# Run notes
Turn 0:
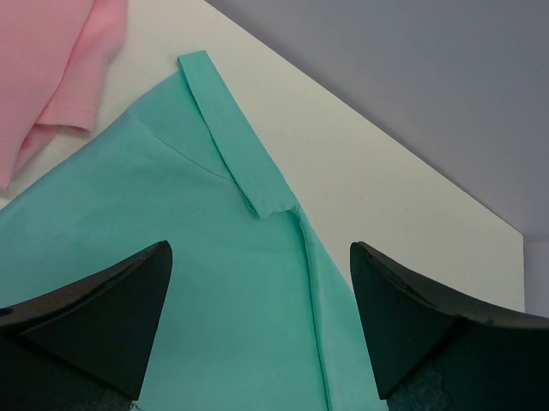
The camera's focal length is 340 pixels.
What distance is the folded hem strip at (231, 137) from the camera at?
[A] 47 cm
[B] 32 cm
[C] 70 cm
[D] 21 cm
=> B
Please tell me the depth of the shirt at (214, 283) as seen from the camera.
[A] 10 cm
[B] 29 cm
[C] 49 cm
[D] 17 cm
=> B
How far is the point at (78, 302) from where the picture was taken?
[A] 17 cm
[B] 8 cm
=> B
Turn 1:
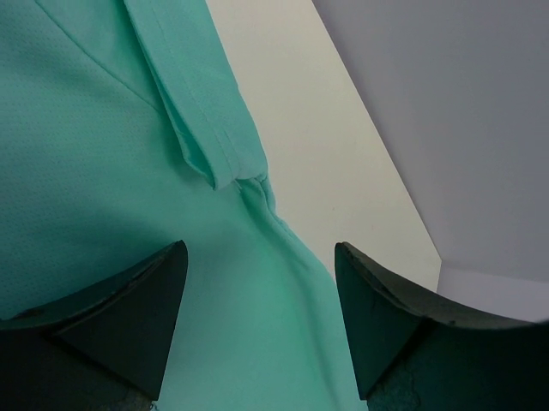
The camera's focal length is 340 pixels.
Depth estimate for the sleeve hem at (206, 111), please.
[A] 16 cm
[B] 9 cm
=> A
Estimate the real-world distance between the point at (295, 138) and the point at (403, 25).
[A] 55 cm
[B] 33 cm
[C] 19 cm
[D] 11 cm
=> D
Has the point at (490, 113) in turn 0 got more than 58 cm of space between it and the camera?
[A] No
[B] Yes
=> A
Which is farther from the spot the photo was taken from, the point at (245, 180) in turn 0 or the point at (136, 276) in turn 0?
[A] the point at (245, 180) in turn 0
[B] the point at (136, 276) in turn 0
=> A
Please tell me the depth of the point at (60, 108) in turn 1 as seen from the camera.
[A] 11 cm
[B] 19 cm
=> A
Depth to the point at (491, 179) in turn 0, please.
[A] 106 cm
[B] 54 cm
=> B
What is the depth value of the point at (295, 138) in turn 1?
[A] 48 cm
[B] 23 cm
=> B
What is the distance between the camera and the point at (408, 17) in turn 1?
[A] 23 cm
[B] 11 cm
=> A
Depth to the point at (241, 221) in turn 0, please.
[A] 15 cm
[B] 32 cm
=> B
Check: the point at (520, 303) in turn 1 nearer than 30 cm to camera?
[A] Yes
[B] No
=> B
